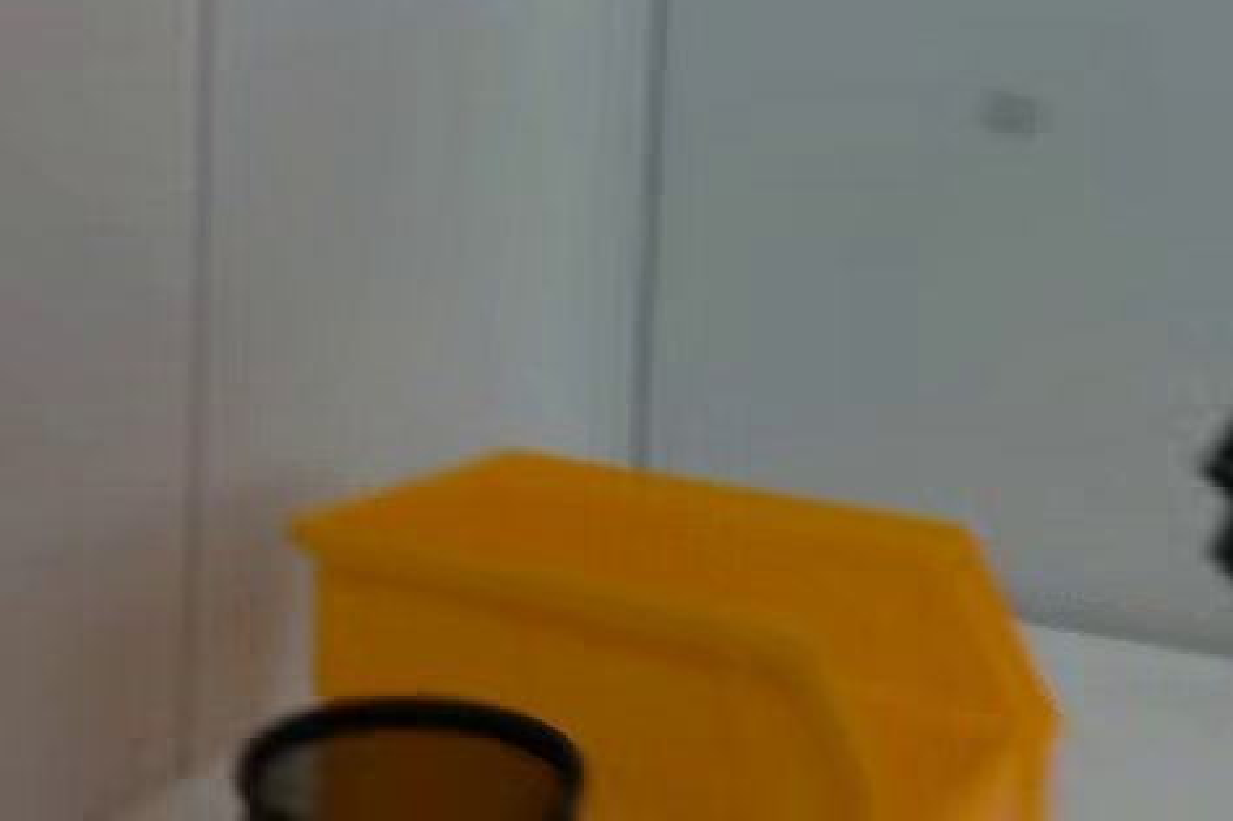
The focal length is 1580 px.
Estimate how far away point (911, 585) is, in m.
0.530
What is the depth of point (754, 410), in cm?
89.8
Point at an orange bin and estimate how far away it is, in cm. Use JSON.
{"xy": [749, 658], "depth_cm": 43.1}
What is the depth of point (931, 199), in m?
0.844
